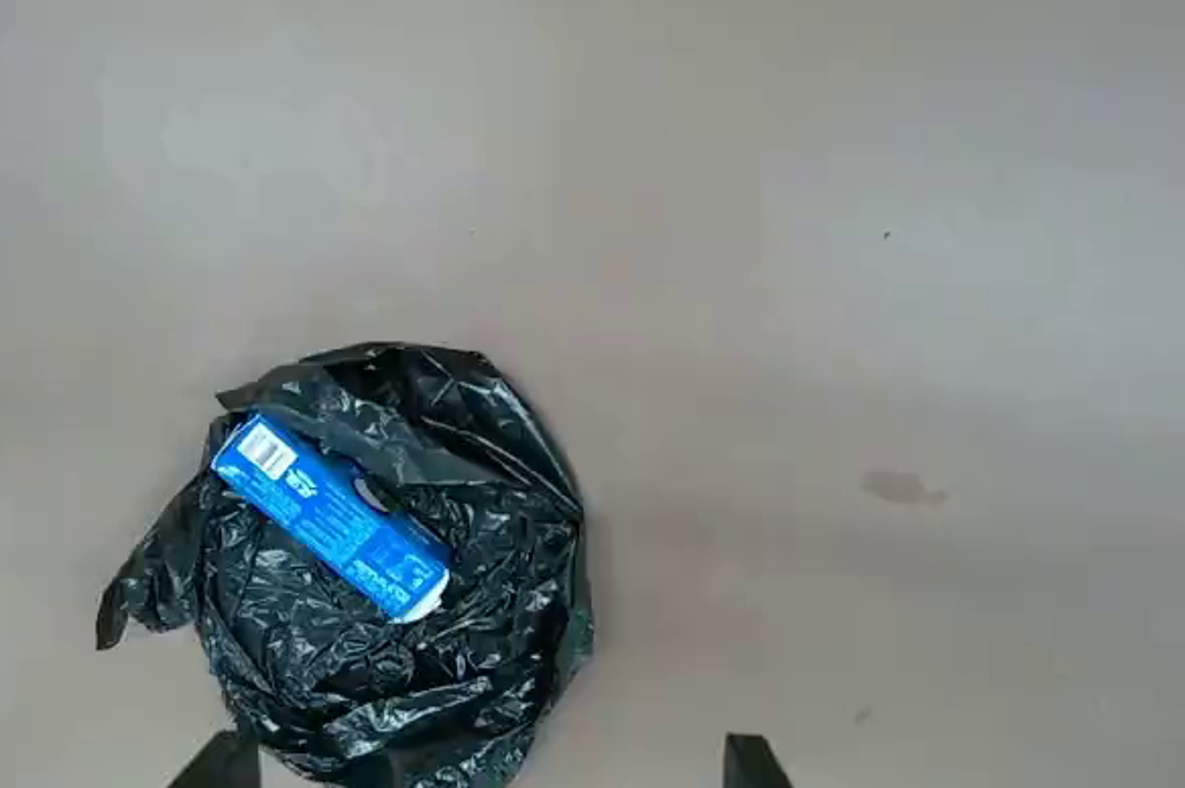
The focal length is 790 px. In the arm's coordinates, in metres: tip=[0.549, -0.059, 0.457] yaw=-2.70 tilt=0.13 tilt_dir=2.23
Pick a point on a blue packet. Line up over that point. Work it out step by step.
Blue packet: at (312, 494)
Where the gripper would land: (519, 411)
Error right in the image ≈ -0.146 m
Error up in the image ≈ -0.053 m
Image right, in the arm's axes = (cos(yaw), sin(yaw)) = (cos(-2.70), sin(-2.70)) = (-0.904, -0.427)
Image up, in the arm's axes = (-sin(yaw), cos(yaw)) = (0.427, -0.904)
Move = error right × image right + error up × image up = -0.146 × (-0.904, -0.427) + (-0.053) × (0.427, -0.904) = (0.109, 0.110) m
Goal = tip + move = (0.549, -0.059) + (0.109, 0.110) = (0.658, 0.051) m
Distance to move = √(0.109² + 0.110²) = 0.155 m
Lined up before moving (within 0.02 m)? 0.155 ≥ 0.02, so no
